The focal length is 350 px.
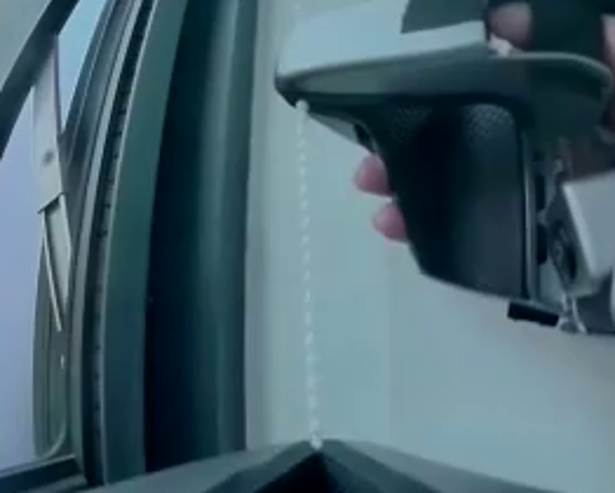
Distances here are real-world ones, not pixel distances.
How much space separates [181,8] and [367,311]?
0.25m

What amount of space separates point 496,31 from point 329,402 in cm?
19.7

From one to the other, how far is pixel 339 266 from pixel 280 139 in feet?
0.34

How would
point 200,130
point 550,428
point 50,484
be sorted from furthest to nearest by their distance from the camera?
point 200,130, point 550,428, point 50,484

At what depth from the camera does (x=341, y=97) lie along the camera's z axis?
131 millimetres

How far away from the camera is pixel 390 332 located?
0.20 m

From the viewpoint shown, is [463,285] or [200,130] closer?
[463,285]

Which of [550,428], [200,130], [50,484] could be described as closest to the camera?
[50,484]

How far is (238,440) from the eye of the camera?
0.19 metres

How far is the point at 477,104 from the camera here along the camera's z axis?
0.12 m

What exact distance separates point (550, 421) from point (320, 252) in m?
0.17

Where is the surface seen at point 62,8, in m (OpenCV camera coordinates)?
(-0.238, -0.237, 0.271)

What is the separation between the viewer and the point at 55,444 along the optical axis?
0.14 m

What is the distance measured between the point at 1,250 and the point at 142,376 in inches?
8.19

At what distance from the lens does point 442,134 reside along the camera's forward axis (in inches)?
5.28

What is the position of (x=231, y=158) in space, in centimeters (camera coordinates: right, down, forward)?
(-4.9, -5.7, 22.2)

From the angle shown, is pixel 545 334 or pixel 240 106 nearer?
pixel 545 334

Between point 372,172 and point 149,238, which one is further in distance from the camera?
point 149,238

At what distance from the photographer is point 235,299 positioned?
211 millimetres

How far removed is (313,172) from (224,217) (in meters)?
0.07

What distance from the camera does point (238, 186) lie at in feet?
0.75

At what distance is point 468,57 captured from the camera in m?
0.10

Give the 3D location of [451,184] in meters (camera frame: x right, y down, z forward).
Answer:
(0.057, -0.025, 0.134)
